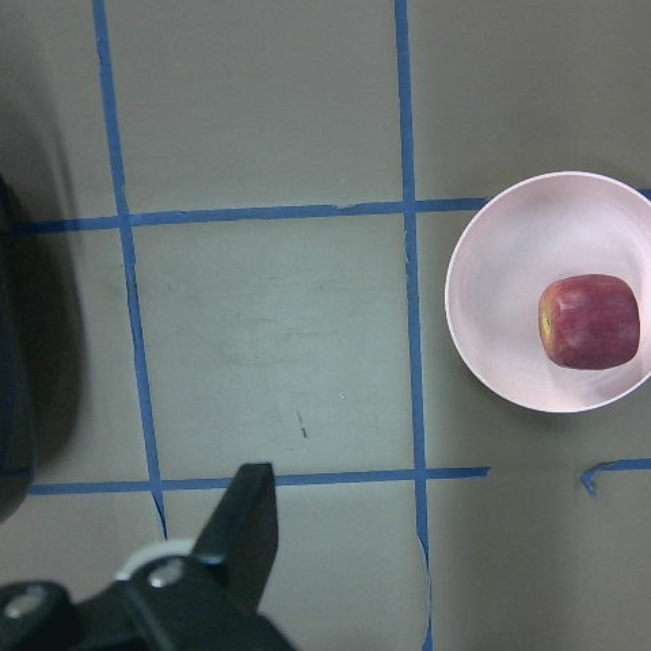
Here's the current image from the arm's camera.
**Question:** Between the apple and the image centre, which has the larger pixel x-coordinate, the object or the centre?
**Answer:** the object

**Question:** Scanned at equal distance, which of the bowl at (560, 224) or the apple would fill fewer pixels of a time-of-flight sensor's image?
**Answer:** the apple

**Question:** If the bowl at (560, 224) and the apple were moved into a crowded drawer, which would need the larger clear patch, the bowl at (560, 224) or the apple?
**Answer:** the bowl

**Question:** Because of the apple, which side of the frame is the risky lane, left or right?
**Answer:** right

